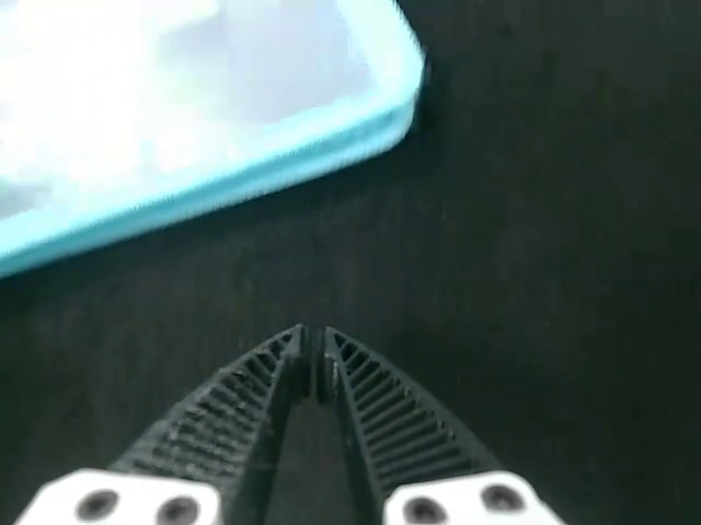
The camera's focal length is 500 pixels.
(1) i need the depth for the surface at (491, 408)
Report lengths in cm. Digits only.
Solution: 16.9
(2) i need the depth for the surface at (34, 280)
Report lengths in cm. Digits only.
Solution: 19.8
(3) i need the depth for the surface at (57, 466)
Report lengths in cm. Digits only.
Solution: 17.7
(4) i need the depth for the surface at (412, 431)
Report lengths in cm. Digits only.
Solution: 9.6
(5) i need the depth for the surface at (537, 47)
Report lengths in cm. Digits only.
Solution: 21.1
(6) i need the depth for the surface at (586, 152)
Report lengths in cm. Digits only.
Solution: 19.4
